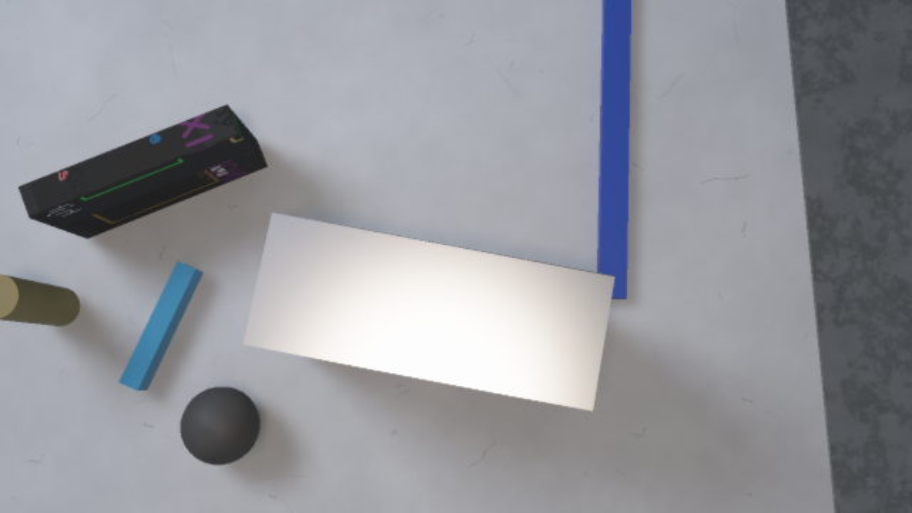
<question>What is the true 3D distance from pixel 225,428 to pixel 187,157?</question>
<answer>0.134 m</answer>
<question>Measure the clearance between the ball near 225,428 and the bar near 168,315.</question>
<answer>0.029 m</answer>
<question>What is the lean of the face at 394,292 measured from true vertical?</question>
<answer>90°</answer>
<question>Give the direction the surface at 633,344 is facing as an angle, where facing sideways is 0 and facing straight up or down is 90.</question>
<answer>90°</answer>
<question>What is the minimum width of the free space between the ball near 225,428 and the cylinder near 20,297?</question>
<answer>0.083 m</answer>
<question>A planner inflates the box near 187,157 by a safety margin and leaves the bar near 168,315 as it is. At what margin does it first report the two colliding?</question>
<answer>0.034 m</answer>
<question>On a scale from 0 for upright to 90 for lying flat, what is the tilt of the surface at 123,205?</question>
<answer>0°</answer>
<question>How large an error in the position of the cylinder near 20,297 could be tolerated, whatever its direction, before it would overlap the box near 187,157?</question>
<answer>0.029 m</answer>
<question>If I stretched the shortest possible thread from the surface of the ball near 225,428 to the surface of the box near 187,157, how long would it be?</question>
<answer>0.104 m</answer>
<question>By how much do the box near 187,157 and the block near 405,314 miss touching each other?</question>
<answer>0.057 m</answer>
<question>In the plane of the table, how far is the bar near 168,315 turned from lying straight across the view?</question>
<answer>66°</answer>
